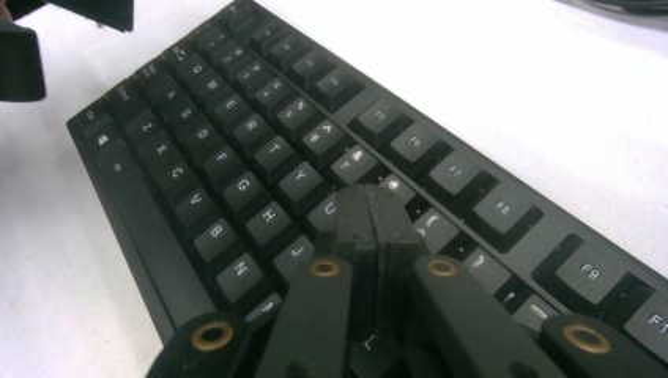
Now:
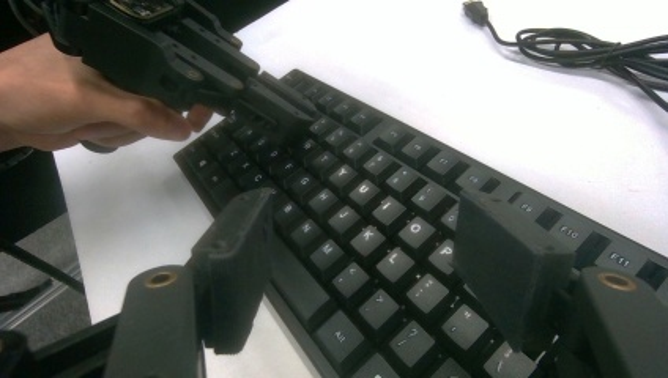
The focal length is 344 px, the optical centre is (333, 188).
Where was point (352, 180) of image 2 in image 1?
[314, 190]
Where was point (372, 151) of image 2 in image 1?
[347, 142]
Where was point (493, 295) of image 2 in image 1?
on the gripper
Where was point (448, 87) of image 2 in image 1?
[459, 36]
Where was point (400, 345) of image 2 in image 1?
out of view
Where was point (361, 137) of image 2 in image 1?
[332, 115]
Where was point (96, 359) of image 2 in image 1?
on the gripper
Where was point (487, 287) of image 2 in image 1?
on the gripper
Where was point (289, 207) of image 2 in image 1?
[217, 228]
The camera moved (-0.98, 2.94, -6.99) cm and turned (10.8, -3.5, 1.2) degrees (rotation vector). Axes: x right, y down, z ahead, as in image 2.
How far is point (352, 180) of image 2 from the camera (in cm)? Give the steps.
In image 1: (314, 190)
Lens distortion: small
Corrected for the turn = (314, 190) rotated by (-10.8, 3.5, -1.2) degrees = (336, 256)
Parallax in y = 256 - 180 = 76 px
Pixels from centre = 256 - 188 = 68 px
Depth = (focal length * move down - pixels from centre * move ahead) / parallax = (344 * 2.94 - 68 * (-6.99)) / 76 = (1011.36 - (-475.32)) / 76 = 1486.68 / 76 = 19.6 cm
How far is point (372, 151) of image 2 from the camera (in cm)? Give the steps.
In image 1: (347, 142)
Lens distortion: small
Corrected for the turn = (347, 142) rotated by (-10.8, 3.5, -1.2) degrees = (368, 207)
Parallax in y = 207 - 151 = 56 px
Pixels from centre = 207 - 188 = 19 px
Depth = (focal length * move down - pixels from centre * move ahead) / parallax = (344 * 2.94 - 19 * (-6.99)) / 56 = (1011.36 - (-132.81)) / 56 = 1144.17 / 56 = 20.4 cm
